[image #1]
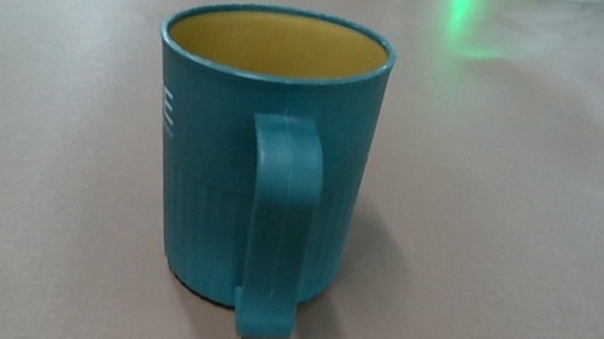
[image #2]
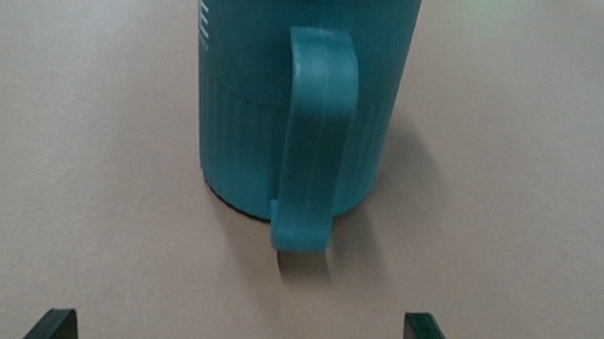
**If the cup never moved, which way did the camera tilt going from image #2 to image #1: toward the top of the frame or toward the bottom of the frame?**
Toward the top of the frame.

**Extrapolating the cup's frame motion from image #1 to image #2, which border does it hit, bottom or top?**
Top.

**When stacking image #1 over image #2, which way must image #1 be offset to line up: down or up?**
Up.

